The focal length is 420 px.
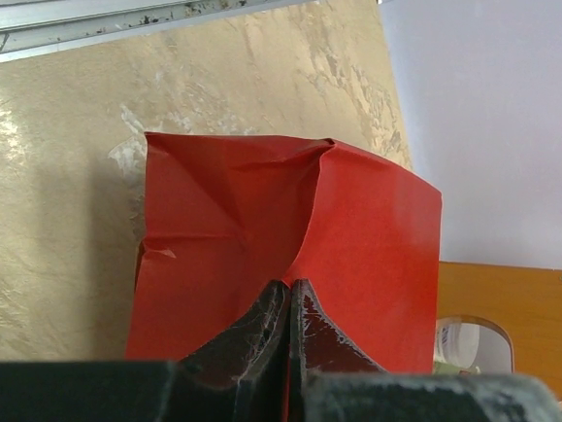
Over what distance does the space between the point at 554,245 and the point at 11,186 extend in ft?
1.614

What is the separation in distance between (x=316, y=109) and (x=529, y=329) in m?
0.260

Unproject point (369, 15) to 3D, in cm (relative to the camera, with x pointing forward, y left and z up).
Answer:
(41.2, -8.8, 19.4)

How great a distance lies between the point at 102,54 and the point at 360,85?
0.814ft

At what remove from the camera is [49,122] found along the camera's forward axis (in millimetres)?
202

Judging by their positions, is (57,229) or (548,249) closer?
(57,229)

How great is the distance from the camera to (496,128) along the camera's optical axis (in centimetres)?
42.7

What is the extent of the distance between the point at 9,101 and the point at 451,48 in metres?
0.394

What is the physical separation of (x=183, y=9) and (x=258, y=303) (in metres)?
0.239

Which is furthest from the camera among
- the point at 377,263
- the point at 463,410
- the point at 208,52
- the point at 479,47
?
the point at 479,47

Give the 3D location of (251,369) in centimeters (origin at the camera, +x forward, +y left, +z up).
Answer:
(7.2, 0.5, -2.7)

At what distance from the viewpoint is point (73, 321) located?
208 millimetres

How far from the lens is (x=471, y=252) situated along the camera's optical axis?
0.504m

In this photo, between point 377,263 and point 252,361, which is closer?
point 252,361

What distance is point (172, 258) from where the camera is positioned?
7.14 inches

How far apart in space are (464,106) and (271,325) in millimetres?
419

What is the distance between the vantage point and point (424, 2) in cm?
42.1

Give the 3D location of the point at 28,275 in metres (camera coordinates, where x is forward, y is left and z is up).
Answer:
(0.195, 0.113, -0.029)

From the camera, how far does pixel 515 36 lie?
38.2 centimetres

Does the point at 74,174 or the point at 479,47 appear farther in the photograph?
the point at 479,47

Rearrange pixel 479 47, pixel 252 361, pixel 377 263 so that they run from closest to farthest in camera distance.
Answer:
pixel 252 361 → pixel 377 263 → pixel 479 47

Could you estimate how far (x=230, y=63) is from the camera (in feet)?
0.926

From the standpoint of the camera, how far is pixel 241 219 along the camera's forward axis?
0.173 m
